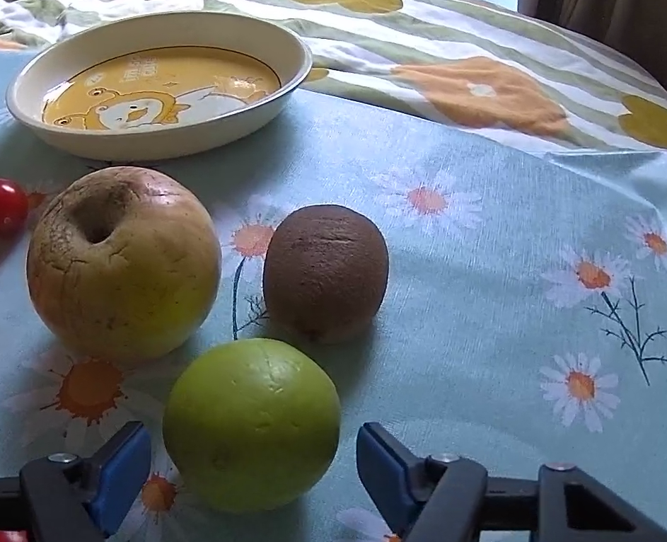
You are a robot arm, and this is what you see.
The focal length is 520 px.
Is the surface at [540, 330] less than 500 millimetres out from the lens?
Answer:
Yep
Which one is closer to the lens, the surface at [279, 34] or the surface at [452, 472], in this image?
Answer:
surface at [452, 472]
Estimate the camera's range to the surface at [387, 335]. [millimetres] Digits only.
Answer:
215
